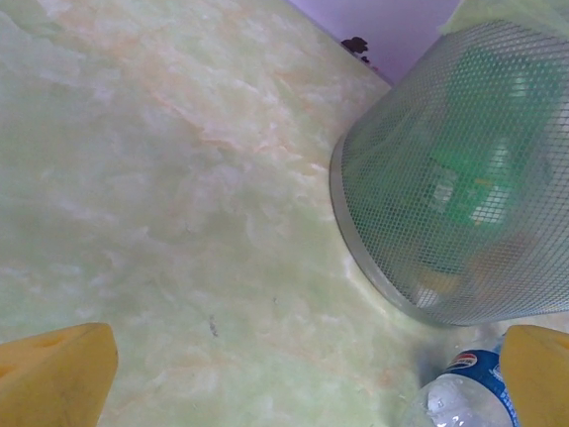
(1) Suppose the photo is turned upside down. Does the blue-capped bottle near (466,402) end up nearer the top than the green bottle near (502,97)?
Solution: yes
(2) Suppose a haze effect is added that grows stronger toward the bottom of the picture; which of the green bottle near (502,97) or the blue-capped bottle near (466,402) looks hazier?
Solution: the blue-capped bottle
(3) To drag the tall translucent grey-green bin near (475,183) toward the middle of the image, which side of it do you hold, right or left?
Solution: left
